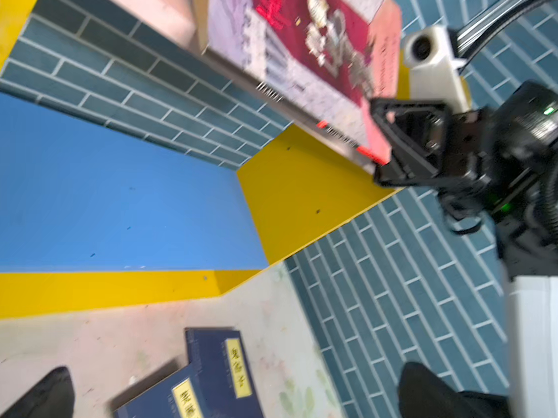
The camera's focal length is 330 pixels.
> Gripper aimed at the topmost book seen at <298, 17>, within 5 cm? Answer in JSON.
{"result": false}
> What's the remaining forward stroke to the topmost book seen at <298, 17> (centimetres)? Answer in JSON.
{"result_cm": 16.6}
